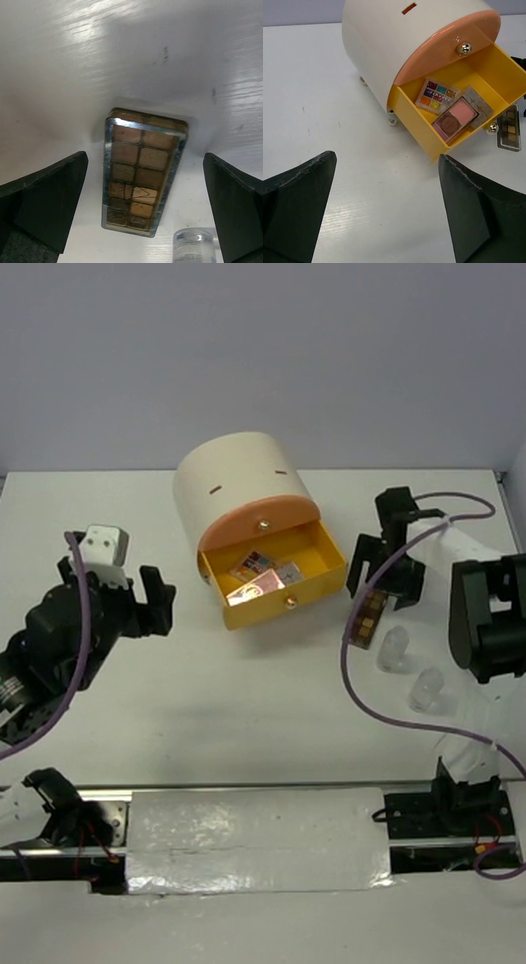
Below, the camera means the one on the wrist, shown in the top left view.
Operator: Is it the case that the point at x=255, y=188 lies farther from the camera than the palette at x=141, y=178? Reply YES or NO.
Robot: NO
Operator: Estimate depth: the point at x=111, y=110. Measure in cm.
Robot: approx. 13.8 cm
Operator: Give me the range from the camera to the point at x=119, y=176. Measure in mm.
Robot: approx. 168 mm
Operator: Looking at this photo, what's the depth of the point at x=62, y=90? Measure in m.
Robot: approx. 0.138 m
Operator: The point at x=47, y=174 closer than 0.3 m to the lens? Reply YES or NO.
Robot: YES
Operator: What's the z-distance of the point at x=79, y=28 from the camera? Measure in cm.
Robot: approx. 11.4 cm
